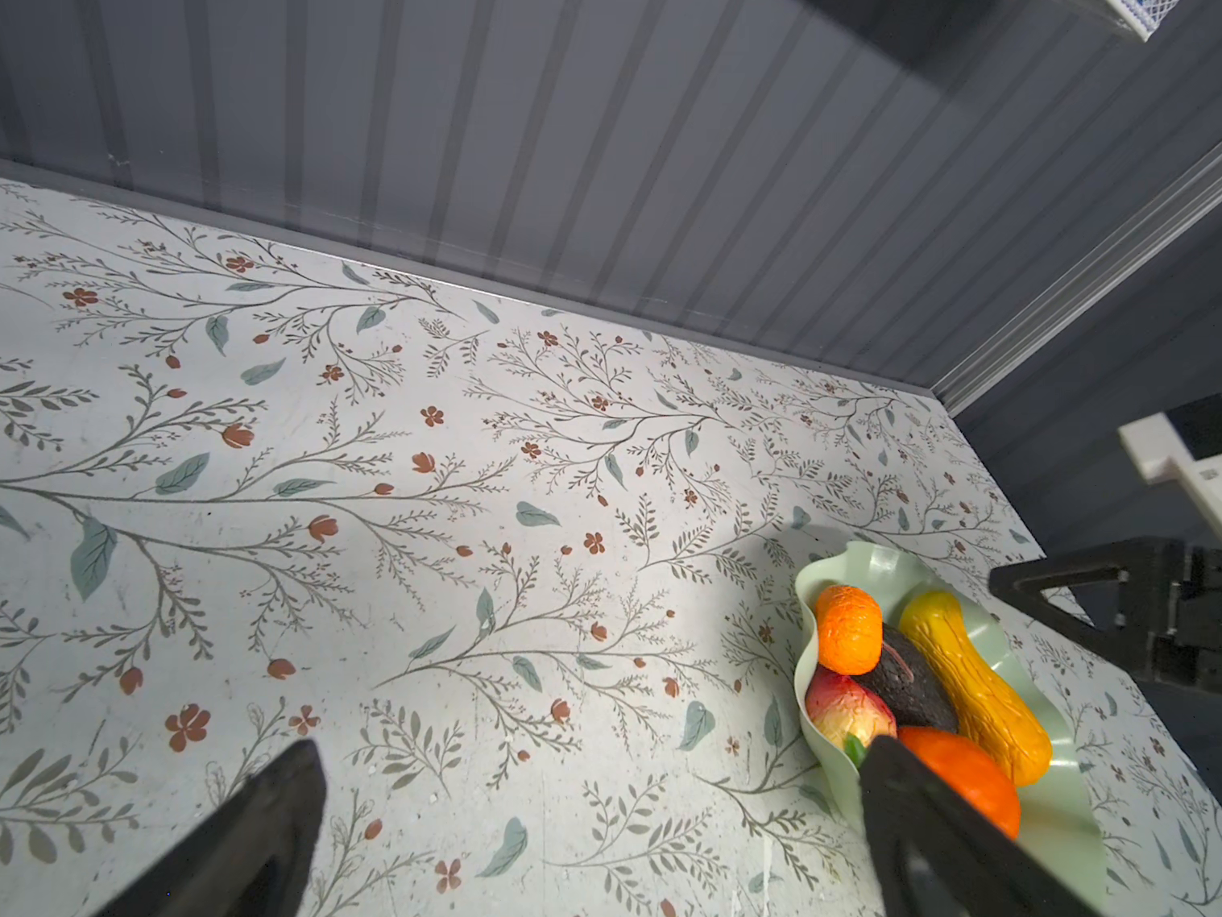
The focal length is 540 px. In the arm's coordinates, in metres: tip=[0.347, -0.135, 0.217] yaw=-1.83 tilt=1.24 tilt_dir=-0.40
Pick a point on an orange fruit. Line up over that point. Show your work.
Orange fruit: pixel (845, 607)
Going straight down, the gripper lands at: (405, 902)
Offset right in the picture ~ 0.231 m
Offset up in the picture ~ 0.139 m
Picture right, in the arm's axes = (cos(yaw), sin(yaw)) = (cos(-1.83), sin(-1.83)) = (-0.256, -0.967)
Picture up, in the arm's axes = (-sin(yaw), cos(yaw)) = (0.967, -0.256)
Move = offset right * picture right + offset up * picture up = 0.231 * (-0.256, -0.967) + 0.139 * (0.967, -0.256) = (0.075, -0.259) m
New position = tip + move = (0.347, -0.135) + (0.075, -0.259) = (0.422, -0.394) m
Length of the move = sqrt(0.075**2 + (-0.259)**2) = 0.270 m
Lined up to begin with (within 0.02 m)? 0.270 >= 0.02, so no
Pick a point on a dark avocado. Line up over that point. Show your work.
Dark avocado: pixel (899, 681)
Going straight down, the gripper lands at: (405, 902)
Offset right in the picture ~ 0.292 m
Offset up in the picture ~ 0.114 m
Picture right, in the arm's axes = (cos(yaw), sin(yaw)) = (cos(-1.83), sin(-1.83)) = (-0.256, -0.967)
Picture up, in the arm's axes = (-sin(yaw), cos(yaw)) = (0.967, -0.256)
Move = offset right * picture right + offset up * picture up = 0.292 * (-0.256, -0.967) + 0.114 * (0.967, -0.256) = (0.035, -0.312) m
New position = tip + move = (0.347, -0.135) + (0.035, -0.312) = (0.382, -0.447) m
Length of the move = sqrt(0.035**2 + (-0.312)**2) = 0.314 m
Lined up to begin with (within 0.02 m)? 0.314 >= 0.02, so no
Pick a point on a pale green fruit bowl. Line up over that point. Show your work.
Pale green fruit bowl: pixel (1060, 835)
Going straight down, the gripper lands at: (405, 902)
Offset right in the picture ~ 0.382 m
Offset up in the picture ~ 0.036 m
Picture right, in the arm's axes = (cos(yaw), sin(yaw)) = (cos(-1.83), sin(-1.83)) = (-0.256, -0.967)
Picture up, in the arm's axes = (-sin(yaw), cos(yaw)) = (0.967, -0.256)
Move = offset right * picture right + offset up * picture up = 0.382 * (-0.256, -0.967) + 0.036 * (0.967, -0.256) = (-0.063, -0.379) m
New position = tip + move = (0.347, -0.135) + (-0.063, -0.379) = (0.284, -0.514) m
Length of the move = sqrt((-0.063)**2 + (-0.379)**2) = 0.384 m
Lined up to begin with (within 0.02 m)? 0.384 >= 0.02, so no
